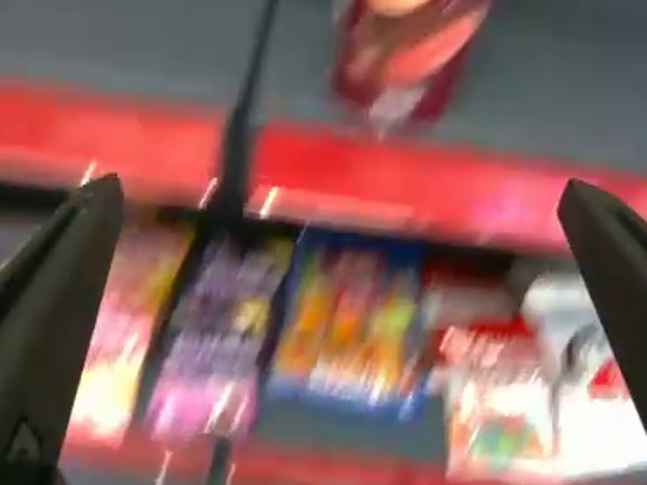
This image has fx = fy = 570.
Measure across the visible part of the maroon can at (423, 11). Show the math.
Real size ≈ 6.0 cm
Edge pixels: (346, 1), (481, 20)
Size in the image = √((481 - 346)² + (20 - 1)²) = 136 px
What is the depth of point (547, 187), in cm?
27.9
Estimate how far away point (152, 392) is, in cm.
59.9
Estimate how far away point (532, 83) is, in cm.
33.2
